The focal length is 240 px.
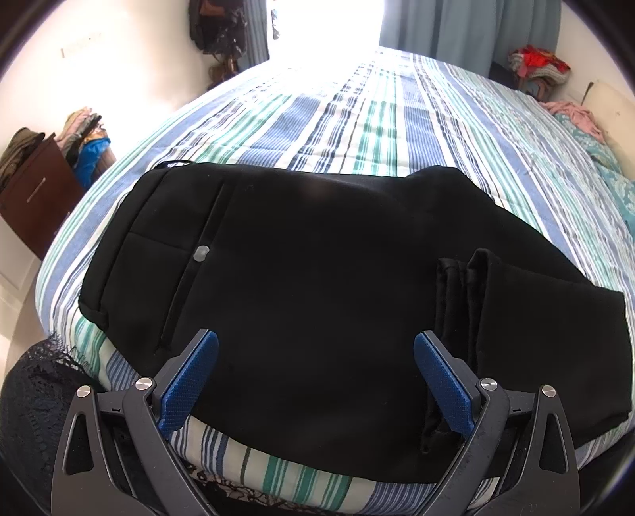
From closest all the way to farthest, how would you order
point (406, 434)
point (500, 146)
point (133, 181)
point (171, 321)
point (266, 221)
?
point (406, 434) < point (171, 321) < point (266, 221) < point (133, 181) < point (500, 146)

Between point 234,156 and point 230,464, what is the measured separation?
30.4 centimetres

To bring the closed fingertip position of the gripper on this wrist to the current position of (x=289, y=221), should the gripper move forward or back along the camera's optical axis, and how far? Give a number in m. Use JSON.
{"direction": "forward", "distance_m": 0.028}

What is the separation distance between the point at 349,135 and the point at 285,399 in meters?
0.31

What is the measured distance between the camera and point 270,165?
256mm

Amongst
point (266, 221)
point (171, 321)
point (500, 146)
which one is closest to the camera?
point (171, 321)

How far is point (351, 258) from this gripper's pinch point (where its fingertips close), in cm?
4.7

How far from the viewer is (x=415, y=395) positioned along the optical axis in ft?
0.33

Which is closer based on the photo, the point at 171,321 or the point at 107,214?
the point at 171,321

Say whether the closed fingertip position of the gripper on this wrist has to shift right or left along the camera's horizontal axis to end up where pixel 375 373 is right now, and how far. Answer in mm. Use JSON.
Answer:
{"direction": "right", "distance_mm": 29}

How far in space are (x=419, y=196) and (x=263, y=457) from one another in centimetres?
21.2

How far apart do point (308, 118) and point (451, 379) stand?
379mm

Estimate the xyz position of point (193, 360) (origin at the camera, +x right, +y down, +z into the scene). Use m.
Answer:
(-0.048, 0.038, 0.083)

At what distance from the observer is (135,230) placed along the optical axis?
138 mm

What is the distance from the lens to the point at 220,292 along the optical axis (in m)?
0.13

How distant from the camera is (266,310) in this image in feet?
0.42

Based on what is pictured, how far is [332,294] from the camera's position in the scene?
13.4 cm

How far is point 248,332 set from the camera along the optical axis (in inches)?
4.74

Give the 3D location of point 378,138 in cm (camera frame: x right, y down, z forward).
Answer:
(8.4, -16.8, 29.3)

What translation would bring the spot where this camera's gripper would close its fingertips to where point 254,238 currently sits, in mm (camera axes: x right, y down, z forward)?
(-38, -50, 22)

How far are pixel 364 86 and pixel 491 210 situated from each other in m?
0.45

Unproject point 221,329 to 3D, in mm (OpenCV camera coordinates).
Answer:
(-50, 35, 121)

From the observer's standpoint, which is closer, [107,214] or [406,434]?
[406,434]

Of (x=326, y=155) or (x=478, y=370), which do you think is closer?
(x=478, y=370)

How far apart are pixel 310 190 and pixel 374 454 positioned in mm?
162

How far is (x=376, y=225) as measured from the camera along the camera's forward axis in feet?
0.53

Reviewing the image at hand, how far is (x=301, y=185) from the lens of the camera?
0.541 ft
